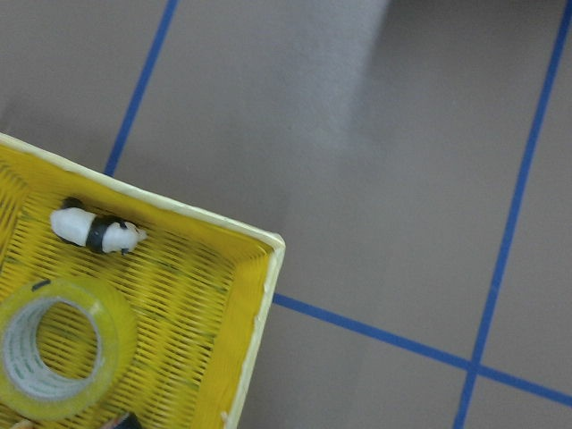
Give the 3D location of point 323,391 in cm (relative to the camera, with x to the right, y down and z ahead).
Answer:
(3.6, 17.2, 39.8)

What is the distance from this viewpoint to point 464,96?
43.7cm

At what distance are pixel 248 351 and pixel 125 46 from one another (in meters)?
0.33

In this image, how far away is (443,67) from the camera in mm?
440

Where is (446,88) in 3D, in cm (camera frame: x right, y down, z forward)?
(17.0, -13.3, 43.7)

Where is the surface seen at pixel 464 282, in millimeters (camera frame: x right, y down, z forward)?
(180, 70, 416)

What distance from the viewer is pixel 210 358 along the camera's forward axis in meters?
0.38

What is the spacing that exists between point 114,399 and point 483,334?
1.190ft

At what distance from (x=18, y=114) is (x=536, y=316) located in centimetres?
56.2

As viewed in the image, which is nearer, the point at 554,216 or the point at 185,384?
the point at 185,384

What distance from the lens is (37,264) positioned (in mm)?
392

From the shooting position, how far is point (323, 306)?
0.41 metres

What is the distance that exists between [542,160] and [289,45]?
0.29 m

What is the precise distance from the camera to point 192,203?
41.2 cm

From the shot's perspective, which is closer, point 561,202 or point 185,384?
point 185,384

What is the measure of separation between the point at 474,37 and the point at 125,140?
385 millimetres

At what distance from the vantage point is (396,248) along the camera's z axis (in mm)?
417

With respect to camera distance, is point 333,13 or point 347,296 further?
point 333,13

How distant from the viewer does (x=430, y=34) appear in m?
0.44

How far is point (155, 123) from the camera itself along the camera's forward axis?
0.42m

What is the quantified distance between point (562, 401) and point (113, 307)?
44.0cm
